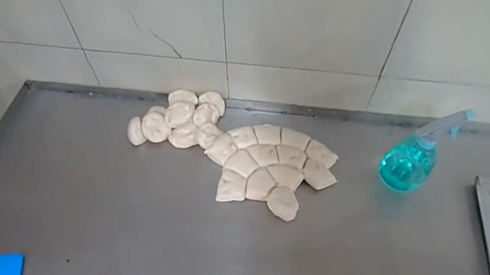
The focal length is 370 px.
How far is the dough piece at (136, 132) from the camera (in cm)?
77.6
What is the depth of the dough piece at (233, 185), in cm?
70.3
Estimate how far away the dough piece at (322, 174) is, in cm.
71.7
